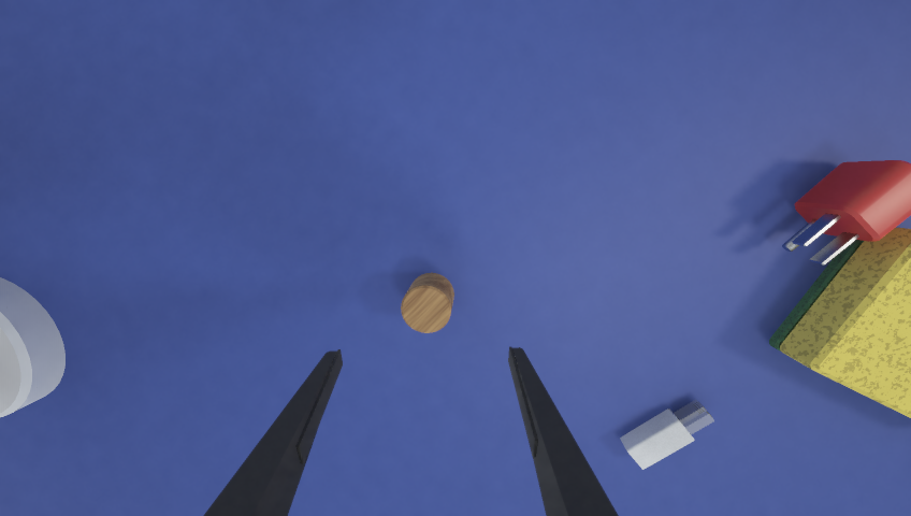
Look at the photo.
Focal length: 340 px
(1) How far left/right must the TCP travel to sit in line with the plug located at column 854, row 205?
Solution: Close to 179 mm to the right.
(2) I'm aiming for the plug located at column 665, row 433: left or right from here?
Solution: Looks like right.
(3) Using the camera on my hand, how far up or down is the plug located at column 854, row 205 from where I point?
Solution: Go 42 mm up.
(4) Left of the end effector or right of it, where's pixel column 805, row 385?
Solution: Right, I think.
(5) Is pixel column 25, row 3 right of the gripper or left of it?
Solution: Left, that's it.
